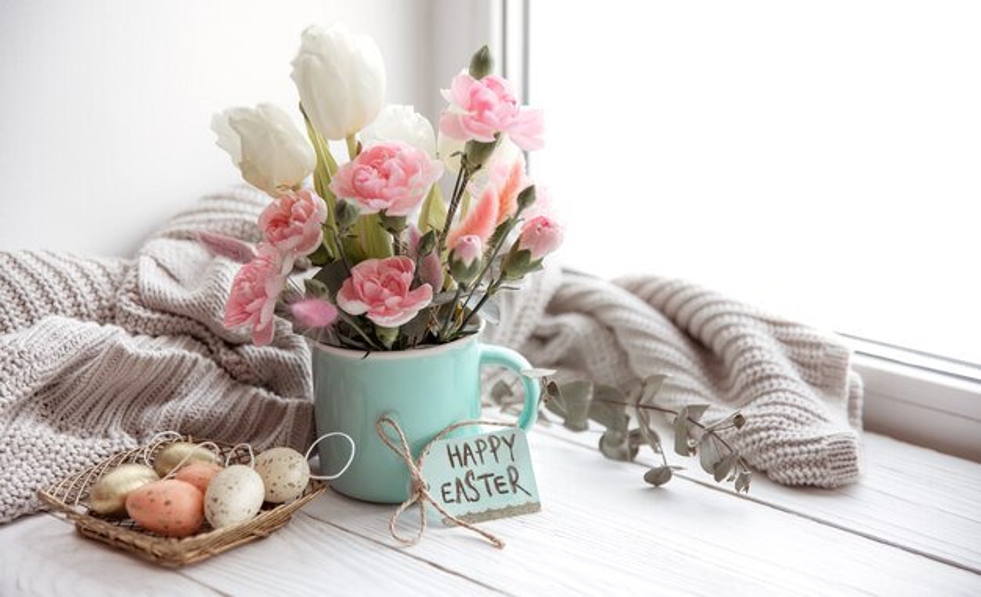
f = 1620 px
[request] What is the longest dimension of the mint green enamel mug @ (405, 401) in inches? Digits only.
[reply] 4.4
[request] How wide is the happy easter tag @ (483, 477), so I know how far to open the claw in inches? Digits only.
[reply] 2.2
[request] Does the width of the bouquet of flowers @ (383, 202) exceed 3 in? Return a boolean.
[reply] true
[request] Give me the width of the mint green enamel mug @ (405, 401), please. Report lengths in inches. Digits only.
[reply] 2.9
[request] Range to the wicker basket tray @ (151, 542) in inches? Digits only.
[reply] 30.0
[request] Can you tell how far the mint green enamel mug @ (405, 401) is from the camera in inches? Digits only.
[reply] 32.2
